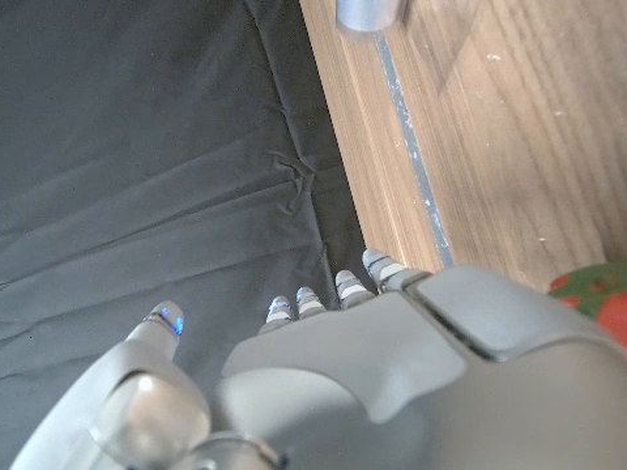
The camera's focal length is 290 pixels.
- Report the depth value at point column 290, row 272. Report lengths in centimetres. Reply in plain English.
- In camera coordinates, point column 290, row 272 has a depth of 49.7 centimetres.
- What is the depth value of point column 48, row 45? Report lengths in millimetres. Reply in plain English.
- From the viewpoint of this photo, point column 48, row 45 is 569 millimetres away.
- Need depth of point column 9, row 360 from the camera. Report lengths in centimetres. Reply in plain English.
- From where the picture was taken, point column 9, row 360 is about 48.2 centimetres away.
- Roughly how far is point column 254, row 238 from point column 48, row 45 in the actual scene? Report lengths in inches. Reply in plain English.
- Point column 254, row 238 and point column 48, row 45 sit about 24.4 inches from each other.
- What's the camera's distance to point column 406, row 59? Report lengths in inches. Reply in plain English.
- Relative to the camera, point column 406, row 59 sits at a depth of 9.2 inches.
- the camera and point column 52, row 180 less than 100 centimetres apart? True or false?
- true
